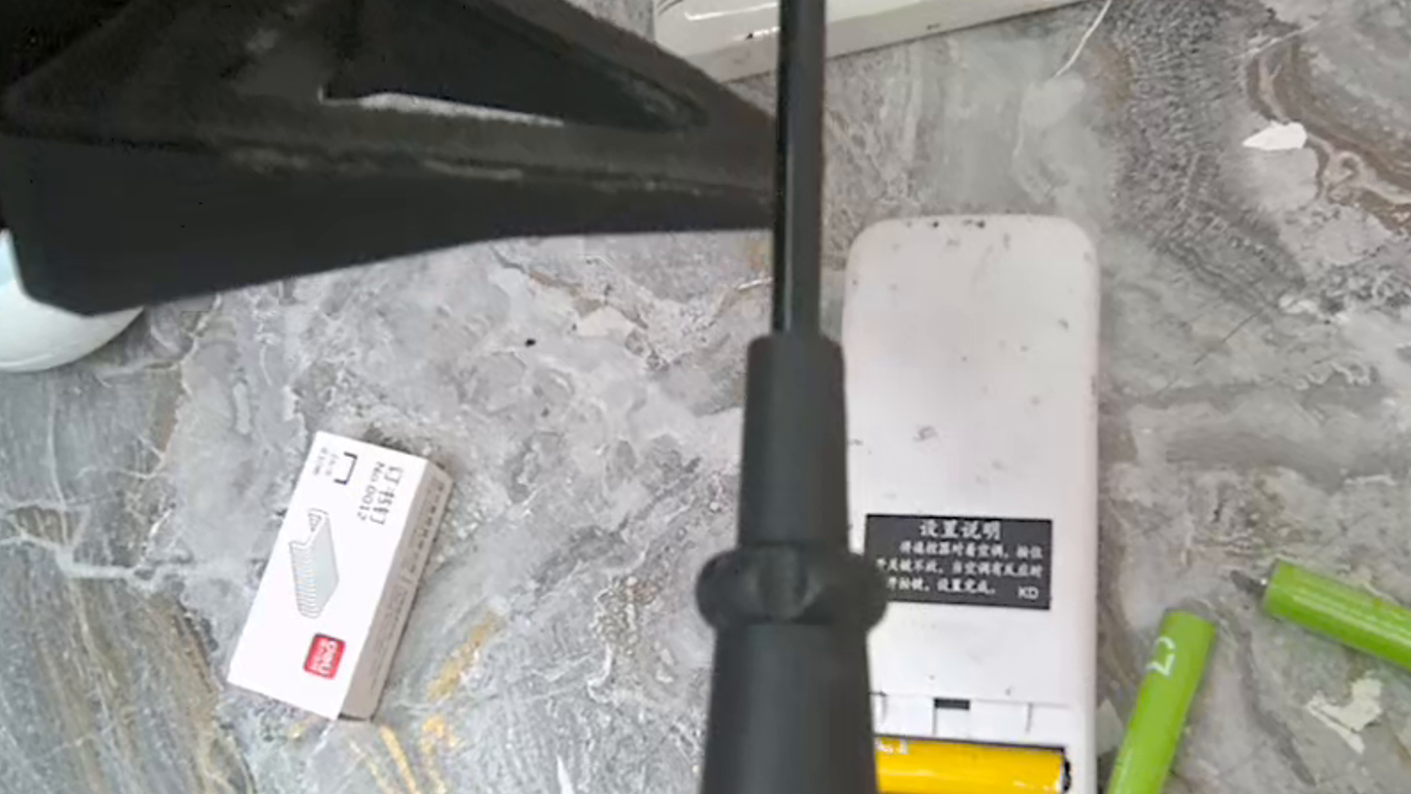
Can you estimate how wide the small white box near (x=370, y=498) actually is? [centimeters] Write numbers in words.

Three centimetres

Could you estimate how far the small white box near (x=370, y=498) is from the camera? [centimeters] Write numbers in words.

Twenty-seven centimetres

